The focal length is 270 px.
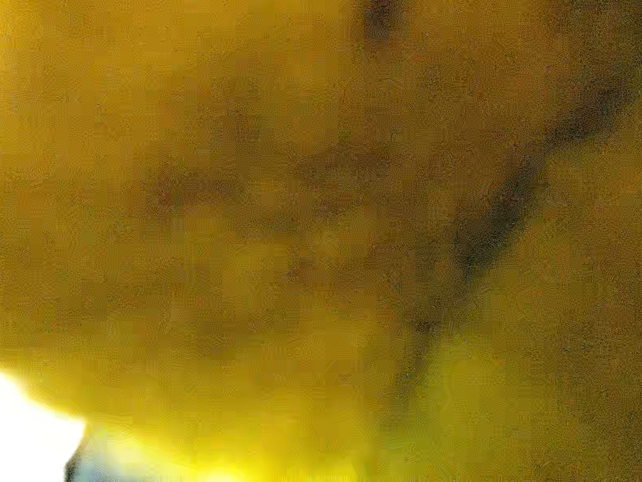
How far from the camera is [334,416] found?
0.028 m

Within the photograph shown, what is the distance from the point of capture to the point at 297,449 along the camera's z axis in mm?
29

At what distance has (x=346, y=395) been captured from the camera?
0.027m

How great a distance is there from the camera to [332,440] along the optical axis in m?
0.029
